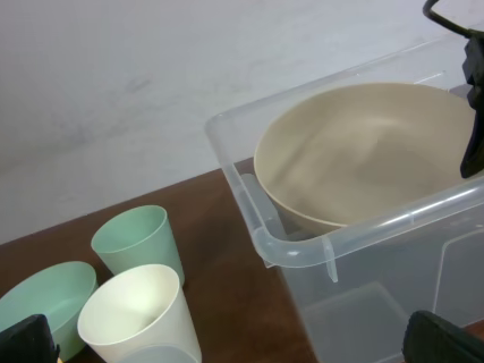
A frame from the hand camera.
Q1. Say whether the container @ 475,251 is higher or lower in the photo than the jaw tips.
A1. Higher

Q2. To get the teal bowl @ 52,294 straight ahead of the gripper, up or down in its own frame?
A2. Down

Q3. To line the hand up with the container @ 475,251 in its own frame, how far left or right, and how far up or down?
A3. Right 14.7 cm and down 5.2 cm

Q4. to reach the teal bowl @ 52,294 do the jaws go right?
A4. No

